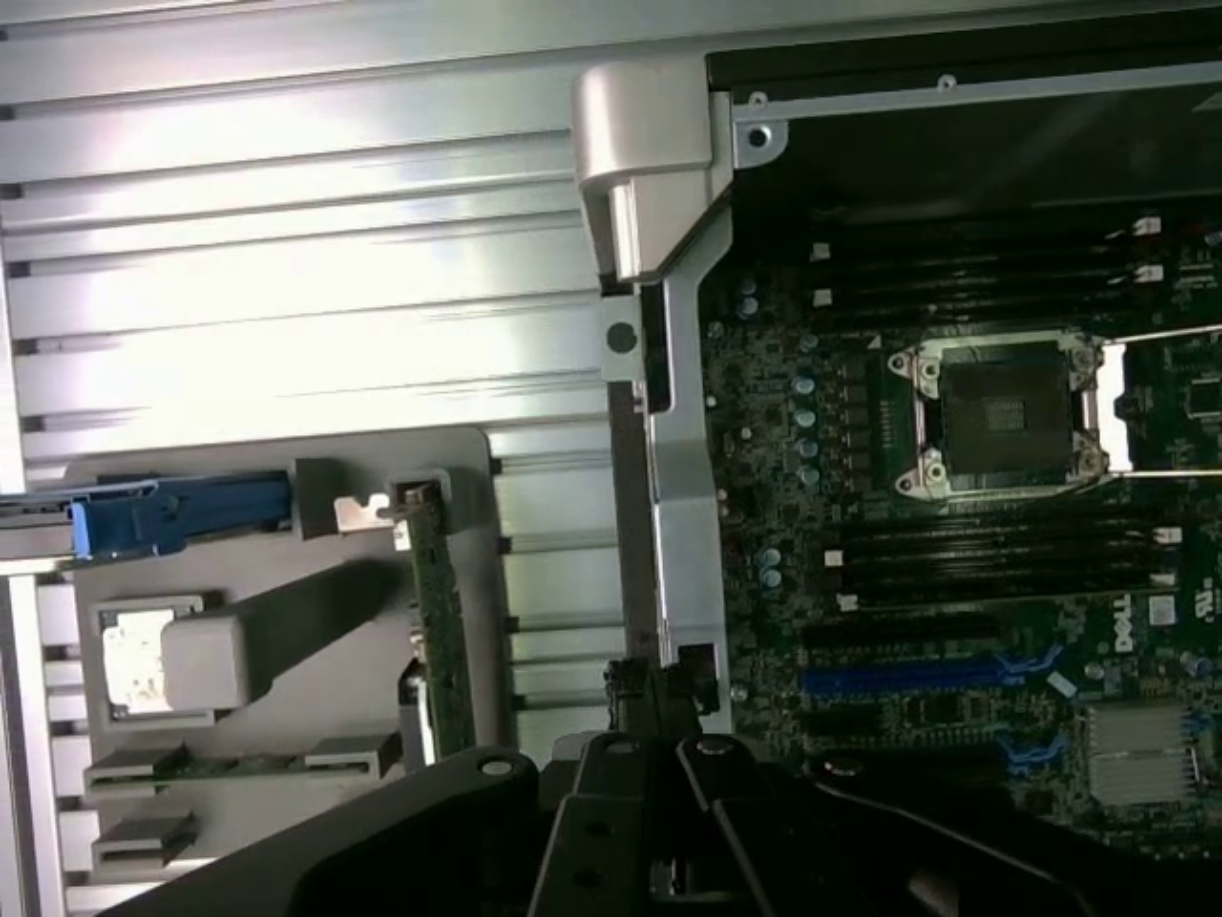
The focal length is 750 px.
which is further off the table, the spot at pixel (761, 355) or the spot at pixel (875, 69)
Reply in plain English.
Of the spot at pixel (761, 355) and the spot at pixel (875, 69), the spot at pixel (875, 69) is higher.
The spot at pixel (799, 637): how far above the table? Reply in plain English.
The spot at pixel (799, 637) is 1.6 centimeters above the table.
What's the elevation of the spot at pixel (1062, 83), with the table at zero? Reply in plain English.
Measured up from the table, the spot at pixel (1062, 83) is at 16.0 centimeters.
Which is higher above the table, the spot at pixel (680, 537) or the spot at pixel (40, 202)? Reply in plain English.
Of the spot at pixel (680, 537) and the spot at pixel (40, 202), the spot at pixel (680, 537) is higher.
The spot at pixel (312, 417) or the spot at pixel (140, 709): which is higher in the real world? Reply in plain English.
Of the spot at pixel (312, 417) and the spot at pixel (140, 709), the spot at pixel (140, 709) is higher.
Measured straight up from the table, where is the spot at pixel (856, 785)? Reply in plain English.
Relative to the table, the height of the spot at pixel (856, 785) is 27.0 centimeters.
